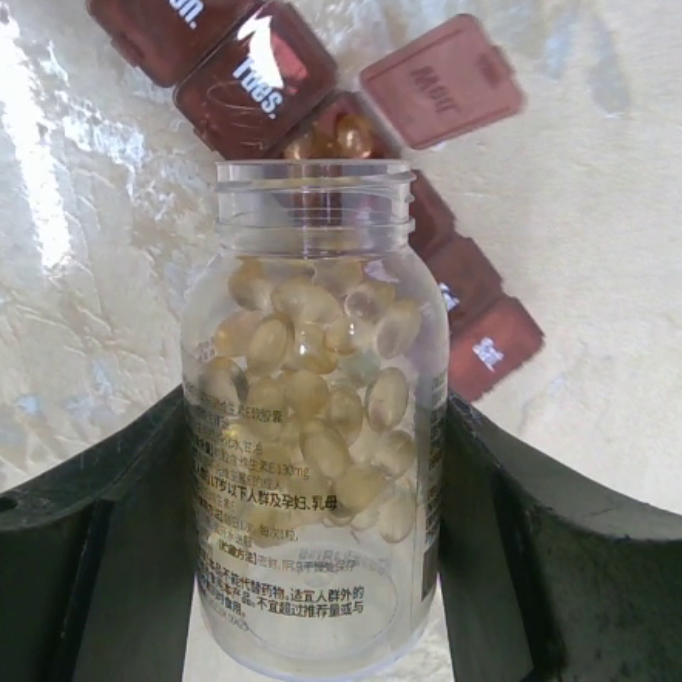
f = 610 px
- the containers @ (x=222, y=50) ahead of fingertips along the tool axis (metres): 0.069
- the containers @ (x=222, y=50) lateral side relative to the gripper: left
